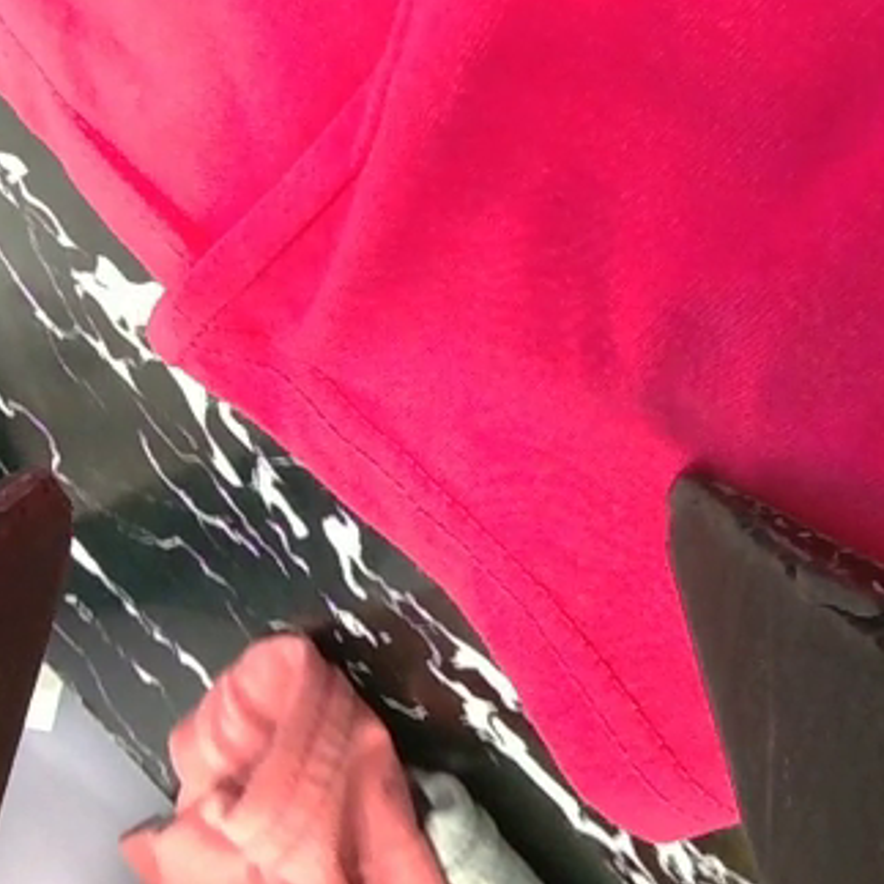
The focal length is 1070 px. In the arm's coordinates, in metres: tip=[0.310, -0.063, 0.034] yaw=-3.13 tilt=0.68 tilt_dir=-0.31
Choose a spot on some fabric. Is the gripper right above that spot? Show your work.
Fabric: at (291, 874)
Going straight down, the gripper lands at: (449, 425)
Error right in the picture ≈ -0.018 m
Error up in the picture ≈ -0.126 m
Picture right, in the arm's axes = (cos(yaw), sin(yaw)) = (cos(-3.13), sin(-3.13)) = (-1.000, -0.012)
Picture up, in the arm's axes = (-sin(yaw), cos(yaw)) = (0.012, -1.000)
Move = error right × picture right + error up × picture up = -0.018 × (-1.000, -0.012) + (-0.126) × (0.012, -1.000) = (0.016, 0.126) m
New position = tip + move = (0.310, -0.063) + (0.016, 0.126) = (0.326, 0.063) m
Distance to move = √(0.016² + 0.126²) = 0.127 m
Lined up (within 0.02 m)? 0.127 ≥ 0.02, so no
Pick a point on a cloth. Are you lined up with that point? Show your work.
Cloth: at (595, 94)
Going straight down, the gripper lands at: (449, 425)
Error right in the picture ≈ 0.016 m
Error up in the picture ≈ 0.058 m
Picture right, in the arm's axes = (cos(yaw), sin(yaw)) = (cos(-3.13), sin(-3.13)) = (-1.000, -0.012)
Picture up, in the arm's axes = (-sin(yaw), cos(yaw)) = (0.012, -1.000)
Move = error right × picture right + error up × picture up = 0.016 × (-1.000, -0.012) + 0.058 × (0.012, -1.000) = (-0.015, -0.058) m
New position = tip + move = (0.310, -0.063) + (-0.015, -0.058) = (0.295, -0.121) m
Distance to move = √((-0.015)² + (-0.058)²) = 0.060 m
Lined up (within 0.02 m)? 0.060 ≥ 0.02, so no
